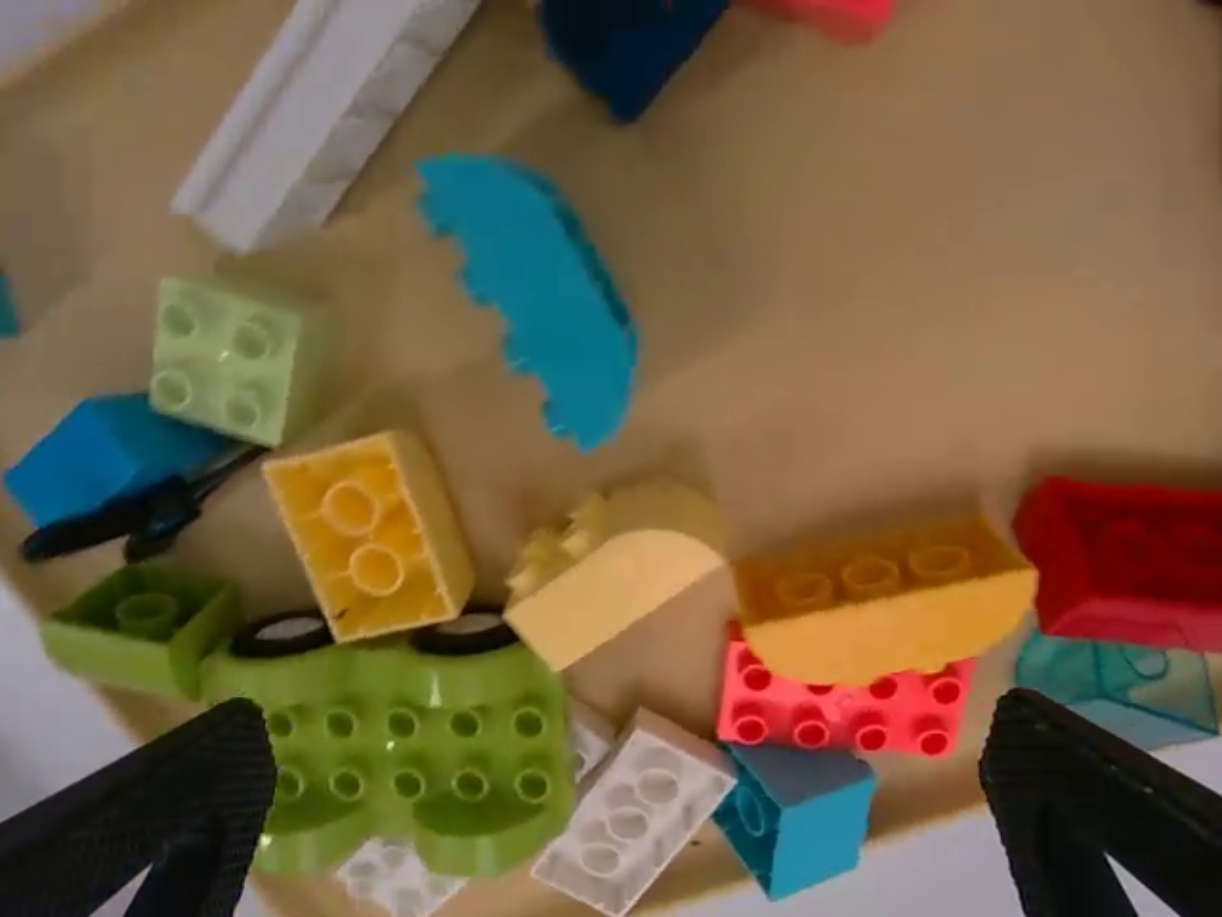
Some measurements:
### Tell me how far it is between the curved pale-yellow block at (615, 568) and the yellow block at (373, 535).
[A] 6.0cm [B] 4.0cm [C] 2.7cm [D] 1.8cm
[A] 6.0cm

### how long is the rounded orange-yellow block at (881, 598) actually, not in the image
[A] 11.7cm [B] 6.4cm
[B] 6.4cm

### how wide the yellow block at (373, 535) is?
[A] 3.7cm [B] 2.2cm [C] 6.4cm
[A] 3.7cm

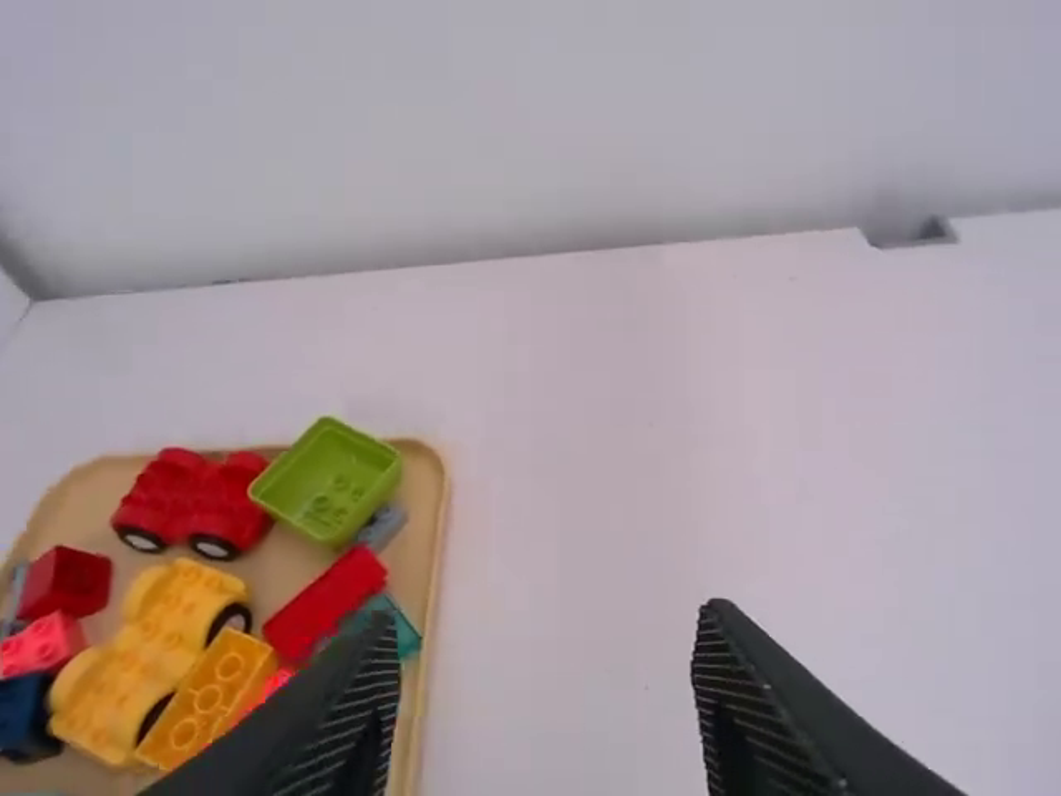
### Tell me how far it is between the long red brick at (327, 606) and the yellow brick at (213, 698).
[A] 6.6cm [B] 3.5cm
[A] 6.6cm

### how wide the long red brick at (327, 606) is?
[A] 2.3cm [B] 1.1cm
[A] 2.3cm

